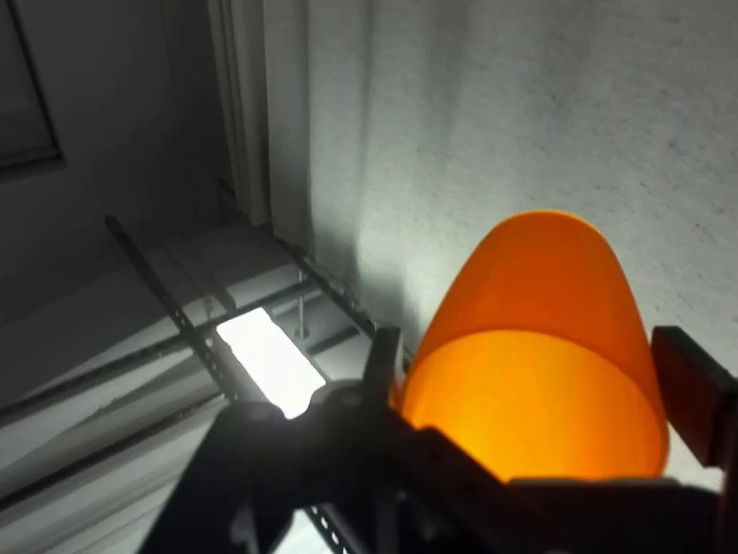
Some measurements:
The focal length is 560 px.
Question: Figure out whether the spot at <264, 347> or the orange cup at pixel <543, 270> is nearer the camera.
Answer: Pretty sure it's the orange cup at pixel <543, 270>.

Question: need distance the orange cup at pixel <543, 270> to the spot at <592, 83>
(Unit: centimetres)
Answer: That's roughly 101.2 cm.

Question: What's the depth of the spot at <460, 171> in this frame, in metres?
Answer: Roughly 1.410 m from the viewpoint.

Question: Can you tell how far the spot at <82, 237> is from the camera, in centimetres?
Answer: 299.4 cm or so.

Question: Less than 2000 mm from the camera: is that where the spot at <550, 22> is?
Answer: Yep

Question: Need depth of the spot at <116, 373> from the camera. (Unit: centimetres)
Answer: About 253.5 cm.

